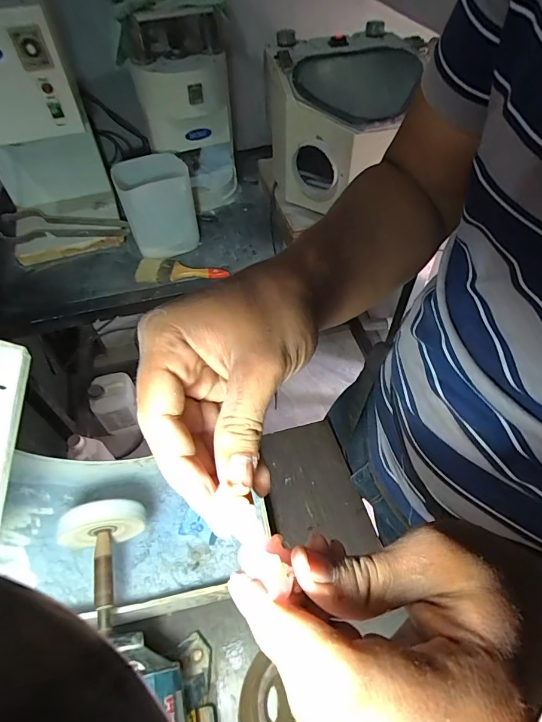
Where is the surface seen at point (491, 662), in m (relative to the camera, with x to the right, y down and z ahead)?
(0.069, 0.094, 0.124)

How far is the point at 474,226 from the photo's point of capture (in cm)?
29.4

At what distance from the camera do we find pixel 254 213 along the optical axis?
1.036 metres

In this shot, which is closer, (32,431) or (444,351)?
(444,351)

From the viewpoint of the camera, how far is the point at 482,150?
10.52 inches

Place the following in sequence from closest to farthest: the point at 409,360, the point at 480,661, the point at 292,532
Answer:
the point at 480,661 < the point at 409,360 < the point at 292,532

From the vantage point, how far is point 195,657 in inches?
17.89

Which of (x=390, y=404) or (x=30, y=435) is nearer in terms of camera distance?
(x=390, y=404)

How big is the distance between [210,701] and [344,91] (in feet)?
3.139

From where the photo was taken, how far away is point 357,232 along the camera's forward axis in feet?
0.943

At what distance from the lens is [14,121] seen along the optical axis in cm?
69.5

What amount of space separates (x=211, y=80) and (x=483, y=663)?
3.286 ft

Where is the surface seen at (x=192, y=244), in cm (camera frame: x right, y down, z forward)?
(-18.1, -26.9, 91.7)

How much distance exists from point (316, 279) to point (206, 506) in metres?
0.132

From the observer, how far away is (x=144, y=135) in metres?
1.131

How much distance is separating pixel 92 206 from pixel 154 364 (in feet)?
3.101

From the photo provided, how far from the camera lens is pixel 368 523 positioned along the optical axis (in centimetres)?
55.2

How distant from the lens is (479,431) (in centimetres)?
29.3

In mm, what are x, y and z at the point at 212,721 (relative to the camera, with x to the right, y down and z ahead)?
(-62, 381, 421)

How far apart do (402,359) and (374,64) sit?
2.233 feet

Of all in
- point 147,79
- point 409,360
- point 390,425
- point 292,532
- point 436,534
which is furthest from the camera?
point 147,79

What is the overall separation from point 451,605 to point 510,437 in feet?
0.550

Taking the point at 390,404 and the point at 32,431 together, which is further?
the point at 32,431
